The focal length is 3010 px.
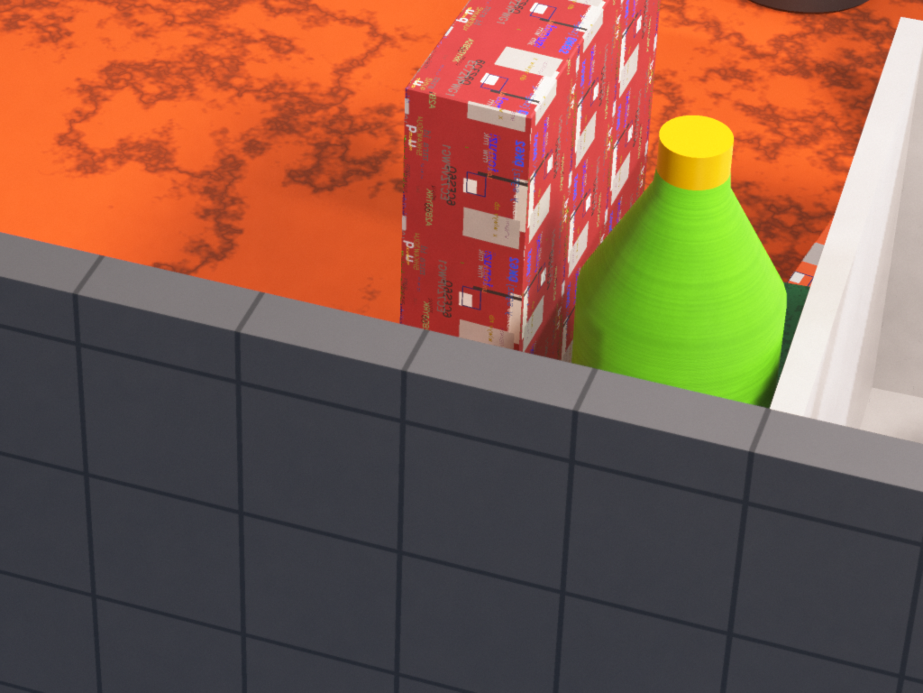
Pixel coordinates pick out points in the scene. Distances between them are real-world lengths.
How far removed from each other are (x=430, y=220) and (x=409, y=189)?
1.7 cm

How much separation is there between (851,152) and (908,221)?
252 mm

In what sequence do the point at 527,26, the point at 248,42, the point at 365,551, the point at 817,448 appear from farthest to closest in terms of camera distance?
the point at 248,42
the point at 527,26
the point at 365,551
the point at 817,448

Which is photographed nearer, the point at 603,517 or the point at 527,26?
the point at 603,517

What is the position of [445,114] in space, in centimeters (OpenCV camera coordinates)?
(-0.7, -9.7, 125.8)

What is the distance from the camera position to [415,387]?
859 mm

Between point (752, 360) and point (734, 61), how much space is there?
24.36 inches

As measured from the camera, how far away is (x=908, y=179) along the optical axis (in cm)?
149.0

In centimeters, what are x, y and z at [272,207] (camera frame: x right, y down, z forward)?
(-10.6, -7.8, 169.3)

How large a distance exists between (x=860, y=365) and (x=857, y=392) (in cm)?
2.2

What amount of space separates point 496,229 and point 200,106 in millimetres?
522

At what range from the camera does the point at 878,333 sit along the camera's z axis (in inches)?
60.58

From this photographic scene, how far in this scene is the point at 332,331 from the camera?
0.87 metres

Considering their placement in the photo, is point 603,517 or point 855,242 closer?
point 603,517

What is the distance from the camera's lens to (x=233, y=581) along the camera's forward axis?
93.1cm

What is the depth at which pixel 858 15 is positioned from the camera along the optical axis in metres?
1.87

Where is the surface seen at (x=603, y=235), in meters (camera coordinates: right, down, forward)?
(0.067, -0.052, 1.418)

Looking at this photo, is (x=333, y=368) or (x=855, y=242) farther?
(x=855, y=242)

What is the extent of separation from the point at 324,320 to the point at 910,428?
0.73 metres

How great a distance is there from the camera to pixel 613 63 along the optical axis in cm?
135.3

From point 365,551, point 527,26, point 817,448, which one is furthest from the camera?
point 527,26

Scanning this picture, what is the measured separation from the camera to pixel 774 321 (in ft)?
4.06

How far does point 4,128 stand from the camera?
5.728ft
